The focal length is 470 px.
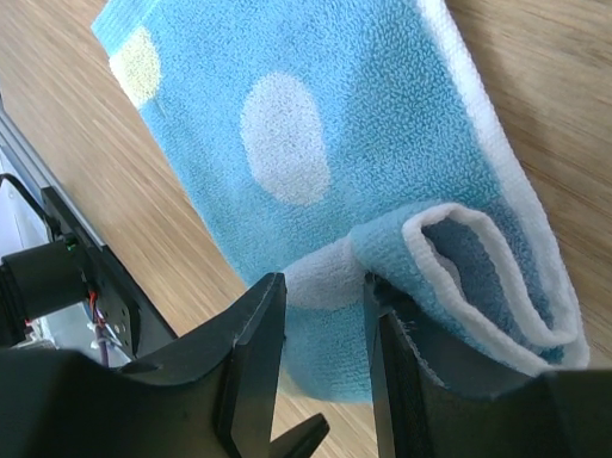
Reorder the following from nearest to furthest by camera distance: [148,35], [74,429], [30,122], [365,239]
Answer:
[74,429]
[365,239]
[148,35]
[30,122]

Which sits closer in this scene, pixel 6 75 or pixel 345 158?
pixel 345 158

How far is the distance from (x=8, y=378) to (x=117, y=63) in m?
0.197

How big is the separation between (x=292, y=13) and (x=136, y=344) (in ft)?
1.172

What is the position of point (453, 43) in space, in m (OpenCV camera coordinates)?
(0.036, -0.045, 0.112)

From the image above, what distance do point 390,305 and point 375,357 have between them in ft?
0.062

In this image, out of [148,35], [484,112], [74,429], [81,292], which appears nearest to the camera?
[74,429]

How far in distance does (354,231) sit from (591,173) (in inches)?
2.58

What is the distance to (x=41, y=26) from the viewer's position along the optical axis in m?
0.367

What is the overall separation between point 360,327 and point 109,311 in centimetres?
34.7

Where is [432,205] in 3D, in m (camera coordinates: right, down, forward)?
(0.033, -0.006, 0.119)

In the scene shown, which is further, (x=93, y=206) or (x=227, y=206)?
(x=93, y=206)

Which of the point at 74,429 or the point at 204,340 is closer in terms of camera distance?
the point at 74,429

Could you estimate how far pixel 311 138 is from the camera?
0.149 meters

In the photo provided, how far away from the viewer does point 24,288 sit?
405 mm

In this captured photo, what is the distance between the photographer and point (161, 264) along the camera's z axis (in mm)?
330

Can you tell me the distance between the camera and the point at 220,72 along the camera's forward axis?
6.72 inches

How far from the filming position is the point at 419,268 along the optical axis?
0.386 ft

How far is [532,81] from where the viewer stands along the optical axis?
108mm

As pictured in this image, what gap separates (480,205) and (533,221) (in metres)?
0.013

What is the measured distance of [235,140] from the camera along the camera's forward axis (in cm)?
17.7

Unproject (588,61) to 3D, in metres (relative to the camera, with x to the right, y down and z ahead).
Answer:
(0.061, -0.036, 0.097)

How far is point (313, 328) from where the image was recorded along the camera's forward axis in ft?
0.546
